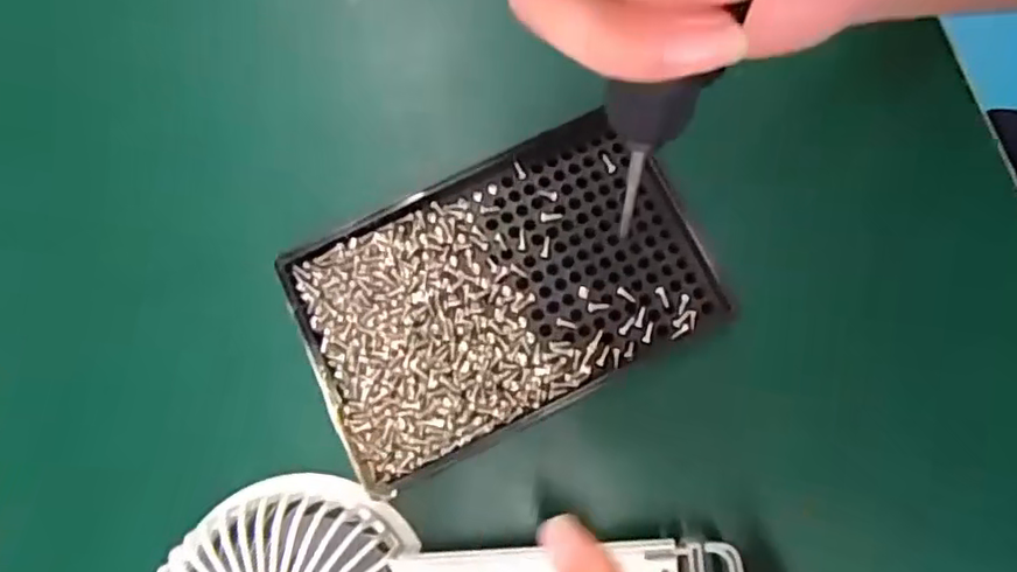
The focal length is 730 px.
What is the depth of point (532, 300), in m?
0.25
